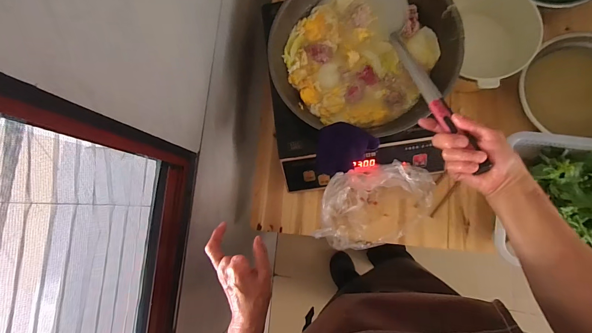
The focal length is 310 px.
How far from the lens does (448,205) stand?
25.95 inches

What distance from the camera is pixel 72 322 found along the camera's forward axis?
0.324 metres

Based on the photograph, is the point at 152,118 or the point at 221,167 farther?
the point at 221,167

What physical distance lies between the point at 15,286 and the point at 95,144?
0.157m

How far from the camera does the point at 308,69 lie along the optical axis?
2.000ft

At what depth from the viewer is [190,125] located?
499mm

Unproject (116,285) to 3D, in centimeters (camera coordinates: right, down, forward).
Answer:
(-22.1, 14.6, 38.1)

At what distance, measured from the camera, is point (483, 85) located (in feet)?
1.970

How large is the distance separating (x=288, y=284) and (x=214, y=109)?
0.879 metres

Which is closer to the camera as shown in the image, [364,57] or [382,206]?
[364,57]

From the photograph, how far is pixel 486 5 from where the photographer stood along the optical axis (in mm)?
627

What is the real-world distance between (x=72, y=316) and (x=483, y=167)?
0.492m

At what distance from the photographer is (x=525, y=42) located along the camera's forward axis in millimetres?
608

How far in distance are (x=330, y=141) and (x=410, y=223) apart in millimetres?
290

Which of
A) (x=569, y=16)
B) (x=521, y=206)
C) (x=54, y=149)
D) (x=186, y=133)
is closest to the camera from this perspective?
(x=54, y=149)

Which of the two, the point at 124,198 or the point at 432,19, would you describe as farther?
the point at 432,19

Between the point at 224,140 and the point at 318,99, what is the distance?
0.207 meters

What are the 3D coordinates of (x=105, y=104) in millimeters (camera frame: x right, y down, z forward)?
(-195, -63, 317)

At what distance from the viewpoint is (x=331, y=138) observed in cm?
52.4

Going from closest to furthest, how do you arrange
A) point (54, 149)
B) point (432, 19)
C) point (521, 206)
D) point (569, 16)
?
point (54, 149)
point (521, 206)
point (432, 19)
point (569, 16)

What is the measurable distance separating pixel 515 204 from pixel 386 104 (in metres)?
0.281

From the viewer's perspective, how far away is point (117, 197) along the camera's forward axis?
15.18 inches

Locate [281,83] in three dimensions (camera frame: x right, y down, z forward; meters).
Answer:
(-0.028, -0.157, 0.586)
